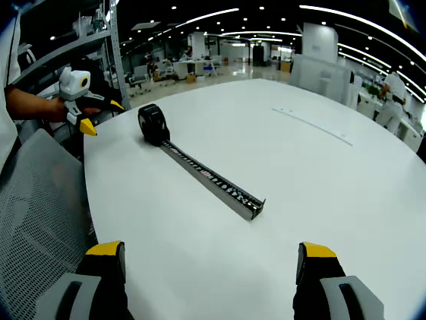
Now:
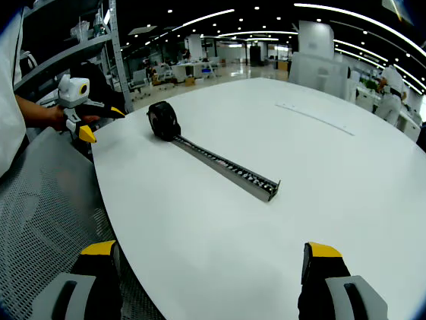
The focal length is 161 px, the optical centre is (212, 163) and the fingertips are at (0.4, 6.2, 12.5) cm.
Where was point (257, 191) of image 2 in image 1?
[241, 208]
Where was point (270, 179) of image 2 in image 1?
[255, 196]
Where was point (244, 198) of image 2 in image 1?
[226, 214]
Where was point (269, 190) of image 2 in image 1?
[253, 208]
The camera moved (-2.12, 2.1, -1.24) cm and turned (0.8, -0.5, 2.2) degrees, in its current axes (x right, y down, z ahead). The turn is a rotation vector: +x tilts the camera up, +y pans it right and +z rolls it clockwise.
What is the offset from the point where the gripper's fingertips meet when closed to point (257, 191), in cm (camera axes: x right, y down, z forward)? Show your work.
Match in image 1: (241, 208)
Lens distortion: small
With the camera's turn undone = (241, 208) rotated by (-0.8, 0.5, -2.2) degrees = (244, 209)
Disparity in y = 209 - 191 = 18 px
Pixels from centre = 209 - 163 = 46 px
Depth = (focal length * move down - pixels from centre * move ahead) / disparity = (161 * 2.1 - 46 * (-1.24)) / 18 = (338.1 - (-57.04)) / 18 = 395.14 / 18 = 22.0 cm
Right of the camera: about 6.4 cm
Down from the camera: about 3.9 cm
From the fingertips = (right, down, depth) - fingertips = (6.4, 3.9, 22.0) - (0.4, 6.2, 12.5) = (6.0, -2.3, 9.5) cm
Would the fingertips close on that exact spot? no
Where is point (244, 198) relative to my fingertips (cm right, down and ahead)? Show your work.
Match in image 1: (226, 214)
Lens distortion: too large to triangulate
Estimated depth: about 20.6 cm
Right of the camera = (x - centre x) * depth / focal length = (244 - 212) * 20.6 / 161 = 4.1 cm
Down from the camera = (y - centre y) * depth / focal length = (198 - 163) * 20.6 / 161 = 4.5 cm
From the fingertips = (right, down, depth) - fingertips = (4.1, 4.5, 20.6) - (0.4, 6.2, 12.5) = (3.7, -1.7, 8.1) cm
Would the fingertips close on that exact spot? no
